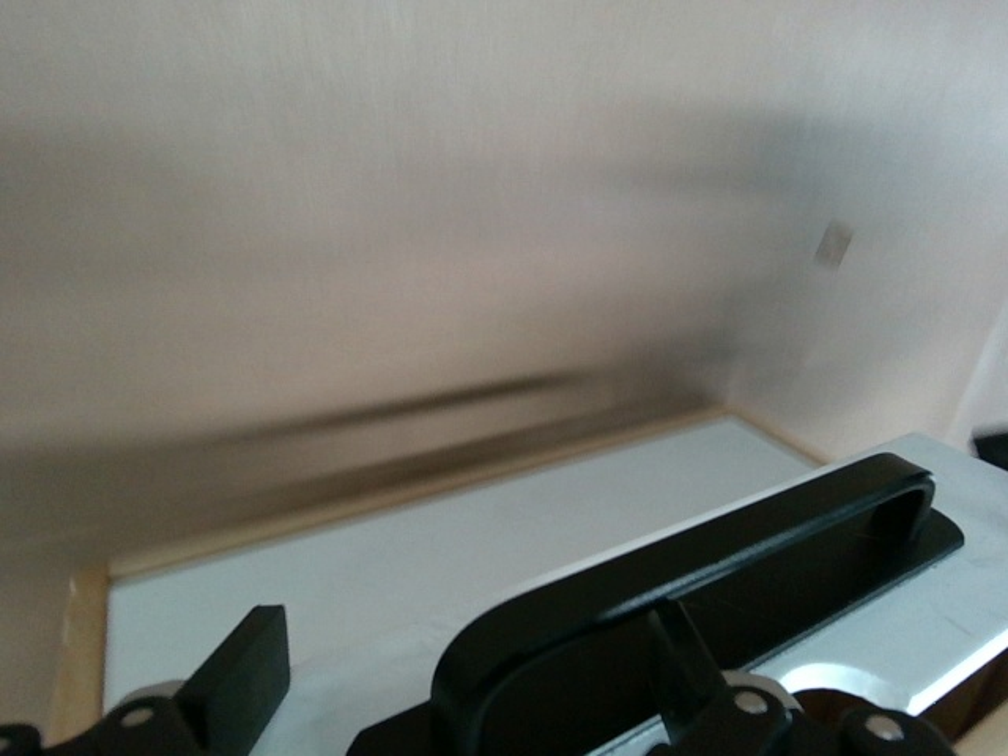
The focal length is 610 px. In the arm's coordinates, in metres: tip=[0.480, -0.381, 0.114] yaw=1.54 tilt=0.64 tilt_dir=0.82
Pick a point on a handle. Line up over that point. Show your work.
Handle: at (707, 542)
Where the gripper would land: (470, 615)
Offset right in the image ≈ 0.052 m
Offset up in the image ≈ 0.026 m
Image right, in the arm's axes = (cos(yaw), sin(yaw)) = (cos(1.54), sin(1.54)) = (0.031, 1.000)
Image up, in the arm's axes = (-sin(yaw), cos(yaw)) = (-1.000, 0.031)
Move = offset right × image right + offset up × image up = 0.052 × (0.031, 1.000) + 0.026 × (-1.000, 0.031) = (-0.024, 0.053) m
New position = tip + move = (0.480, -0.381) + (-0.024, 0.053) = (0.456, -0.328) m
Distance to move = √((-0.024)² + 0.053²) = 0.058 m
Lined up before the move (within 0.02 m)? 0.058 ≥ 0.02, so no
